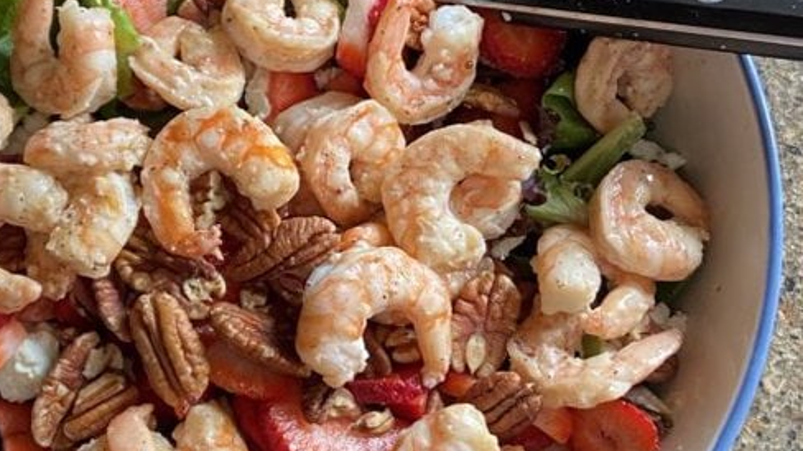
In reality, the cooked shrimp seen at x=578, y=372 is 26 mm wide.
The object referred to as the cooked shrimp seen at x=578, y=372 is roughly 47 mm long.
The real-world width of the pecan half seen at x=168, y=349 is close to 18 mm.
The distance from the camera to the pecan half seen at x=168, y=349 is 627 mm.
